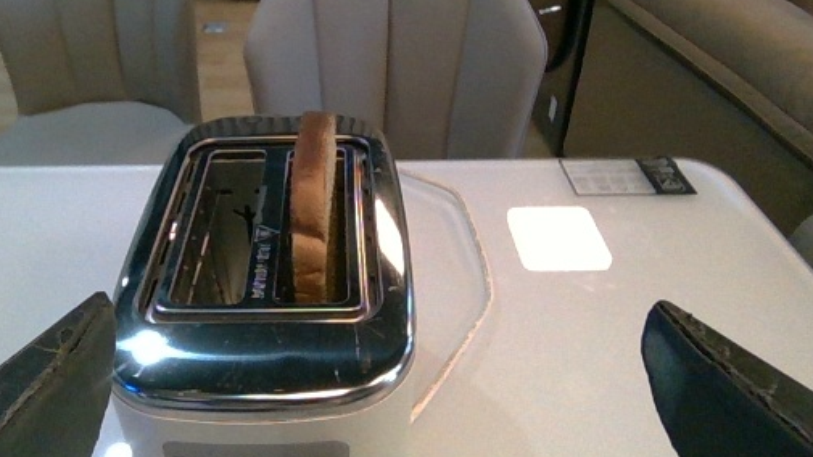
Operator: How far apart are the jaw tips and the bread @ x=316, y=203? [inches] Format: JSON
Robot: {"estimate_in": 9.1}
Operator: What's the lateral misalignment of the toaster @ x=271, y=425 relative to the jaws? [inches] Format: JSON Positive means right.
Robot: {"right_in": -1.2}
Operator: Along the gripper's pointing direction, how far is the fingertip plane from the toaster @ x=271, y=425? [inches] Format: JSON
Robot: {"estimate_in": 4.2}
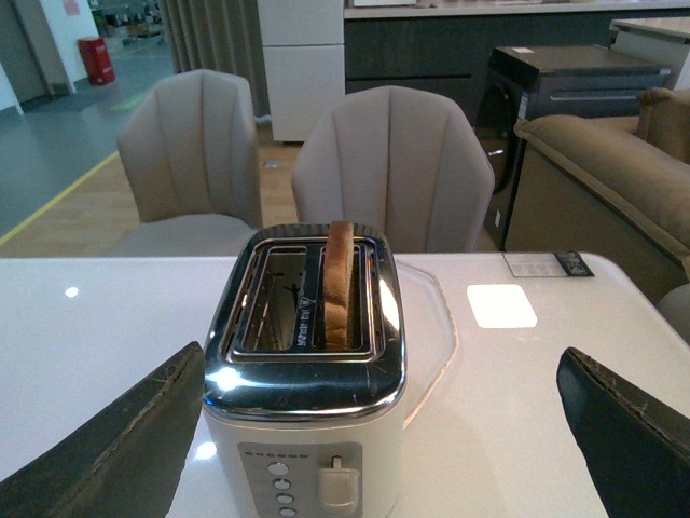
Operator: How far apart are the jaw tips and the bread? [inches] Format: JSON
Robot: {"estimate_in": 9.1}
Operator: What's the lateral misalignment of the toaster relative to the jaws? [inches] Format: JSON Positive means right.
Robot: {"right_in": -1.2}
Operator: Along the gripper's pointing direction, how far is the fingertip plane from the toaster? [inches] Format: JSON
Robot: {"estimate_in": 4.2}
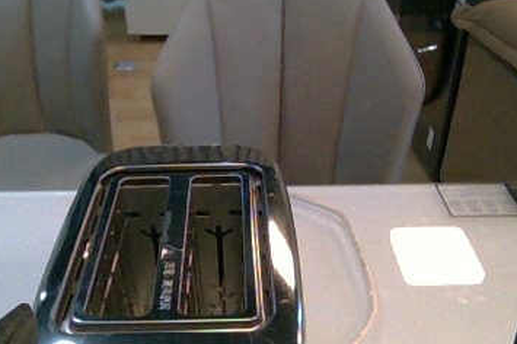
Operator: How far apart are the jaw tips and the toaster @ x=171, y=340? [inches] Format: JSON
Robot: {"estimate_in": 8.1}
